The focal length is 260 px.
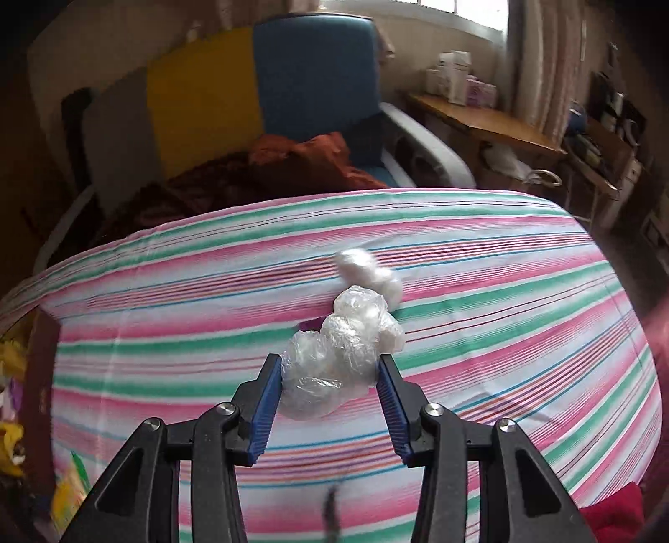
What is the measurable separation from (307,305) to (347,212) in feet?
0.48

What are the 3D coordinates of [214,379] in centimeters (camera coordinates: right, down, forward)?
(-10.0, 7.6, 20.2)

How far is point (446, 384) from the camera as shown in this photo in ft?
0.62

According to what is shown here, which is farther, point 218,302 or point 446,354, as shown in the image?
point 218,302

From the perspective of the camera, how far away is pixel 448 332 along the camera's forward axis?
0.22 metres

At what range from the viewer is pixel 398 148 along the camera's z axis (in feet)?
3.38

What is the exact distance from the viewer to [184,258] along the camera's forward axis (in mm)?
291

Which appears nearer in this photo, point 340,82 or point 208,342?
point 208,342

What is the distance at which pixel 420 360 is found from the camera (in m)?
0.20

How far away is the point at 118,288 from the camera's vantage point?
270 mm

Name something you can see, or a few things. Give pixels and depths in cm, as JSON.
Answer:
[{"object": "rust-red cloth", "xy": [310, 159], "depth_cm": 35.5}, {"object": "yellow panel", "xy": [205, 96], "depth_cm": 55.3}, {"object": "wooden shelf", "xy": [481, 117], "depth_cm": 60.6}]

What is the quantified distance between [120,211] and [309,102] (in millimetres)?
631

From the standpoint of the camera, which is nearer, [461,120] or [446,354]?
[446,354]

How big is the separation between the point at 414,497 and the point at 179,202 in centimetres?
67.2

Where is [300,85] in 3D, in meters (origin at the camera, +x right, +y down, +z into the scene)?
(-0.086, -0.621, 0.584)

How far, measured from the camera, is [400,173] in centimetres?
75.8

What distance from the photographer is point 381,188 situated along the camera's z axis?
0.38m

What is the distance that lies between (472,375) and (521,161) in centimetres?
92.6
